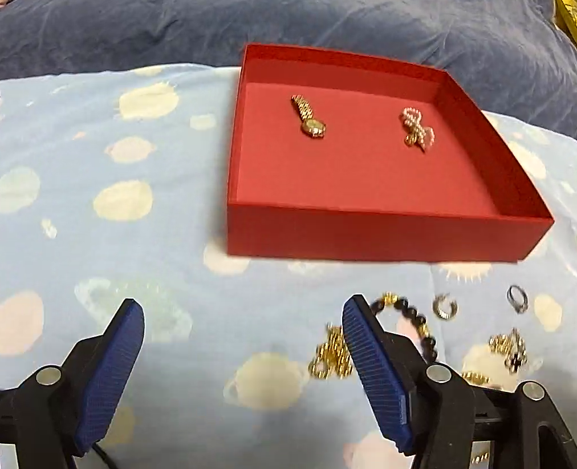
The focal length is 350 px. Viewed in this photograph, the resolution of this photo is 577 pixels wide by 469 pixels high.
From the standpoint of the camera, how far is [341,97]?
0.37 metres

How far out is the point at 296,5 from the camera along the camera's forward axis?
684 millimetres

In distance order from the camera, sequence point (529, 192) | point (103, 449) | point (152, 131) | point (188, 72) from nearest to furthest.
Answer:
point (103, 449), point (529, 192), point (152, 131), point (188, 72)

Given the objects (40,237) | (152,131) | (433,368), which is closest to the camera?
(433,368)

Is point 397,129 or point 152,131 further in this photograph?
point 397,129

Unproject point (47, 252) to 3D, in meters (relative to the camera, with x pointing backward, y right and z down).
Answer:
(-0.196, -0.159, 0.014)

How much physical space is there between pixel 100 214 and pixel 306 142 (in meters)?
0.18

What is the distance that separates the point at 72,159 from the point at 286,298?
0.695 feet

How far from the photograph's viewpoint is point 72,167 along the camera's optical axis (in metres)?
0.25

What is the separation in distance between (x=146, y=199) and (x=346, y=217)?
143mm

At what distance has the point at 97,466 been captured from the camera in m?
0.13

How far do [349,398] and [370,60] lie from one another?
1.102ft

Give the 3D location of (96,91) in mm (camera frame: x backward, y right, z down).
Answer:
(-320, -205, -155)

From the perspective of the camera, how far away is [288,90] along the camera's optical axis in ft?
1.20

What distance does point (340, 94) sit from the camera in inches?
14.75

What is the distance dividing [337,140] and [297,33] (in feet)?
1.76

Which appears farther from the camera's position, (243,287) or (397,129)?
(397,129)

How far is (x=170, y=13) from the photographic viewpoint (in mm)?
658

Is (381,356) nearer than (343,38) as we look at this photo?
Yes

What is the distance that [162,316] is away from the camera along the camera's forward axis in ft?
0.61

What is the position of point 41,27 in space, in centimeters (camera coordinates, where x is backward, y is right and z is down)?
(-61.0, -60.6, -51.9)

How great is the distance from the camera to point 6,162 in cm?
23.9

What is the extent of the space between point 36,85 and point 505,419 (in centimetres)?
50.4
